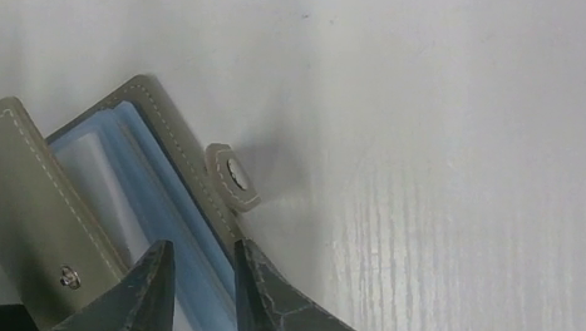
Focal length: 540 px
The spot at pixel (531, 4) from the blue inner layers near (181, 201), distance in cm? Roughly is fine.

13 centimetres

The spot at pixel (510, 182) from the spot at pixel (565, 75), distance in cm? Roughly is fine.

4 centimetres

The spot at pixel (584, 141) from the spot at pixel (37, 173), distance in cm? Roughly is fine.

17 centimetres

The spot at pixel (94, 278) from the spot at pixel (378, 280), distance in cm? Roughly is fine.

10 centimetres

which one is more distant the spot at pixel (565, 75) or the spot at pixel (94, 278)

the spot at pixel (565, 75)

